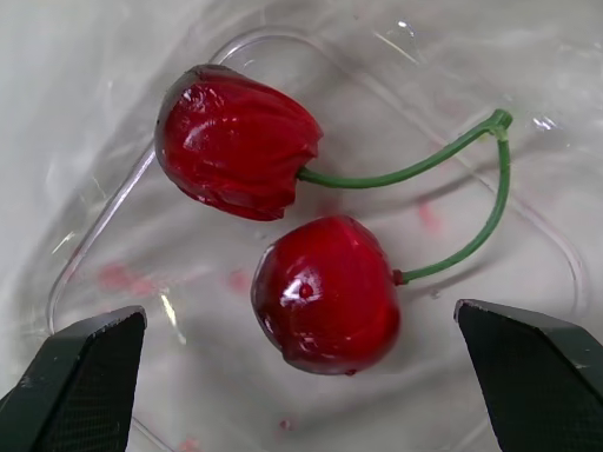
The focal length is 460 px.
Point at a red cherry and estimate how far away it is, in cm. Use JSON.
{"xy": [323, 291], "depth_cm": 9.3}
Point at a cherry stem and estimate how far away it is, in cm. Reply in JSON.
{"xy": [495, 126], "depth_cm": 10.3}
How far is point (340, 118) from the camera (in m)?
0.107
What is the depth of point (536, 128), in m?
0.102
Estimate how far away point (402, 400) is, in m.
0.113
